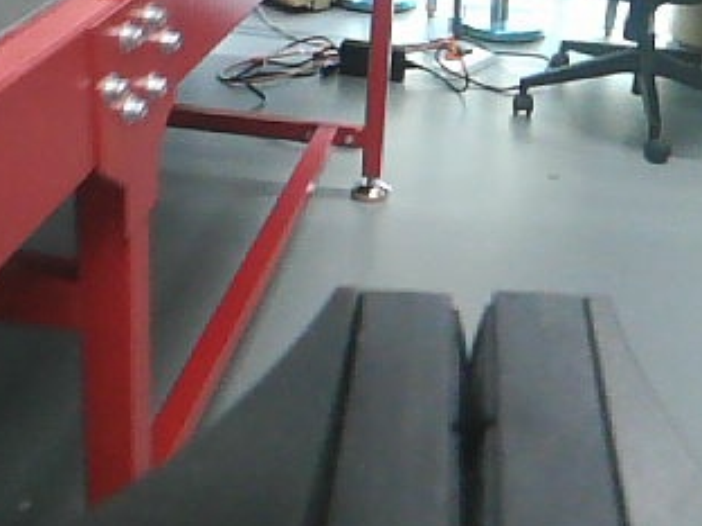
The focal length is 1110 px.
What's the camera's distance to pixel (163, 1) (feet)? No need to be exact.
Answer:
Somewhere near 2 feet.
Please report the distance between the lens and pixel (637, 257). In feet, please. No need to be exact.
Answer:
7 feet.
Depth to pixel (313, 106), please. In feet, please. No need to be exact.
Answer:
I'd estimate 9 feet.
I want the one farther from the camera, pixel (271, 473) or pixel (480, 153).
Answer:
That would be pixel (480, 153).
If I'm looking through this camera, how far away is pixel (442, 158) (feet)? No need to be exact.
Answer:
Maybe 8 feet.
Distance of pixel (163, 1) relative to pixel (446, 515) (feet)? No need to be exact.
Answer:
About 2 feet apart.
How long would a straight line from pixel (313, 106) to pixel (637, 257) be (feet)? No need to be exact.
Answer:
About 3 feet.
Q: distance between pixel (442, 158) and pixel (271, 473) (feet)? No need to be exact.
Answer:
8 feet or so.
